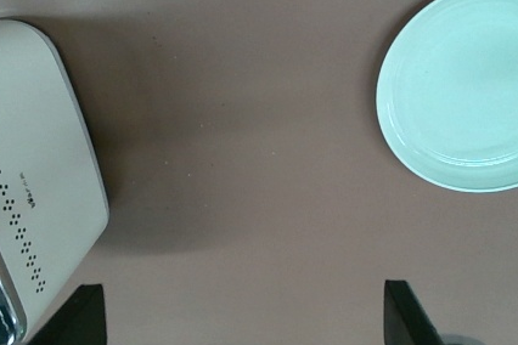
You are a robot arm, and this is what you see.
The sideways direction that takes the gripper toward the mint-green plate at pixel <493, 85> is right.
best vertical move in the frame to get closer to the mint-green plate at pixel <493, 85>: up
